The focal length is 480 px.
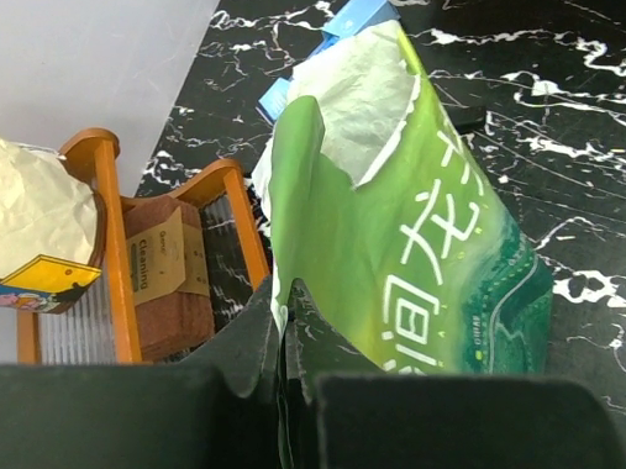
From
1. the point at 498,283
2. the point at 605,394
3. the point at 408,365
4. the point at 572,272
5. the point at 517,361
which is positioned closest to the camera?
the point at 408,365

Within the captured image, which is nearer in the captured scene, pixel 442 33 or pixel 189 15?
pixel 442 33

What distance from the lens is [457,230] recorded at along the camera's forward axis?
0.720ft

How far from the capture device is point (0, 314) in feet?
1.710

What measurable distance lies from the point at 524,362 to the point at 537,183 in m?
0.153

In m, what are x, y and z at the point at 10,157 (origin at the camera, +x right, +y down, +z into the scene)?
(-0.209, -0.053, 0.319)

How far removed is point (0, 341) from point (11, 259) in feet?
0.901

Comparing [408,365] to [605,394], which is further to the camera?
[605,394]

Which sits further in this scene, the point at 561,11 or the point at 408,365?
the point at 561,11

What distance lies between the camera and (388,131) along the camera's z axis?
0.193m

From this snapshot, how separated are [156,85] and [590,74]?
486 millimetres

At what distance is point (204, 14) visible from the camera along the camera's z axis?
63.9 cm

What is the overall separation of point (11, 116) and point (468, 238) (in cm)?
48.7

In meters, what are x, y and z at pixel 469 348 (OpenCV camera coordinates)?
(0.074, 0.054, 0.232)

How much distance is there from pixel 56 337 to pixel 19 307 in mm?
47

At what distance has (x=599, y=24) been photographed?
0.380 metres

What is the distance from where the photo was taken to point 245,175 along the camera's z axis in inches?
21.18

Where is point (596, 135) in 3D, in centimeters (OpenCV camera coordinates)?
(20.9, -7.3, 36.2)

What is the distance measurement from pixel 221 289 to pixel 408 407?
0.493 metres

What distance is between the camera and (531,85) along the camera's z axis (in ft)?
1.298

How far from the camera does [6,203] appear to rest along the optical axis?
311 mm

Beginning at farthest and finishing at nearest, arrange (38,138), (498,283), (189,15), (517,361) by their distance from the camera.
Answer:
(189,15) → (38,138) → (517,361) → (498,283)

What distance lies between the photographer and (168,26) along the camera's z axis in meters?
0.603
